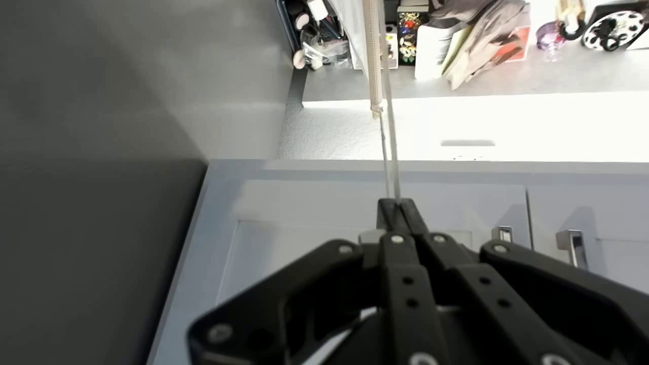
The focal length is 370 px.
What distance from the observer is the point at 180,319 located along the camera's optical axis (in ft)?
1.410

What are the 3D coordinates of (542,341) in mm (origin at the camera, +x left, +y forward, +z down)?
(-43, 74, 32)

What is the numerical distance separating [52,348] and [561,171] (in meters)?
0.526

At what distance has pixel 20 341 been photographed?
301 mm

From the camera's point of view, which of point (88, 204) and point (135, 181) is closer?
point (88, 204)

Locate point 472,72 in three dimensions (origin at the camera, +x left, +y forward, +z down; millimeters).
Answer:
(-309, 791, -236)

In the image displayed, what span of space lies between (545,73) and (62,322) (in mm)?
943

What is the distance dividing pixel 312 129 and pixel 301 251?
0.521m

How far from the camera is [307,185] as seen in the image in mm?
472

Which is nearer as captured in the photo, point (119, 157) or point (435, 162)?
point (119, 157)

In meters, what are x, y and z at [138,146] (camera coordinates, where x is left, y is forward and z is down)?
(0.216, 0.425, -0.042)

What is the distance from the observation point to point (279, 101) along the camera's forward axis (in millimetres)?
861

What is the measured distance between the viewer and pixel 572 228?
373mm

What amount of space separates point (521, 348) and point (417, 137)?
2.615 ft

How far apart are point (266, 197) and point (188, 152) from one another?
0.136 metres

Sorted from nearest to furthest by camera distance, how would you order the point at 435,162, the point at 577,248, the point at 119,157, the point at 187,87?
the point at 577,248
the point at 119,157
the point at 435,162
the point at 187,87

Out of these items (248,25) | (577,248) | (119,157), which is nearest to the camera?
(577,248)

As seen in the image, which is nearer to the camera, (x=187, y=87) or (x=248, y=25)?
(x=187, y=87)

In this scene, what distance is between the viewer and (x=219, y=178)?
1.674ft

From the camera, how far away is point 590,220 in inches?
14.69

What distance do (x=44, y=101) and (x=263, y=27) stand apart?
52.3 cm

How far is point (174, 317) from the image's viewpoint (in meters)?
0.432

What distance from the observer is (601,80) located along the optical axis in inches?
31.14
